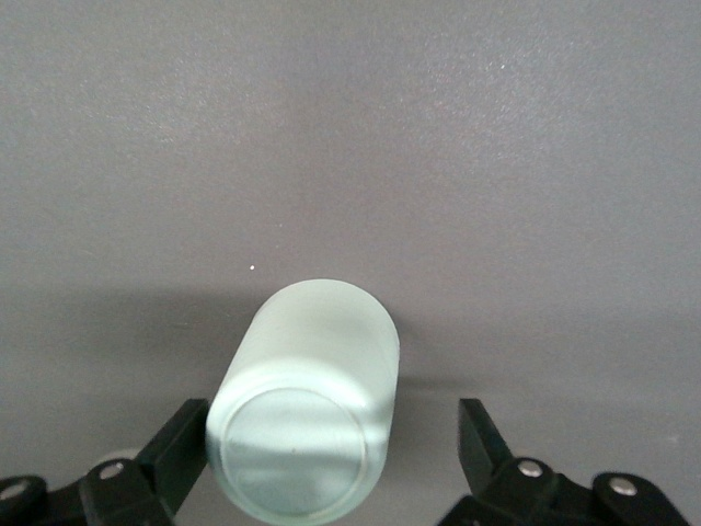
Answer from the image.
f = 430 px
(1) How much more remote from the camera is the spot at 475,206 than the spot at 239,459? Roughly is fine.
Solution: 0.08 m
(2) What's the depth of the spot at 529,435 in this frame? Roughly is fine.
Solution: 0.21 m
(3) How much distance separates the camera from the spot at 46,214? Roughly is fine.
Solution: 0.20 m
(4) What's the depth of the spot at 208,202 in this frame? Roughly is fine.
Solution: 0.20 m
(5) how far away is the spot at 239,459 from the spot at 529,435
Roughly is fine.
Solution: 0.15 m
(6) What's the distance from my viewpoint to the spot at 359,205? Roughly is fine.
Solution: 0.20 m
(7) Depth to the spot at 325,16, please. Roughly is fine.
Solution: 0.19 m
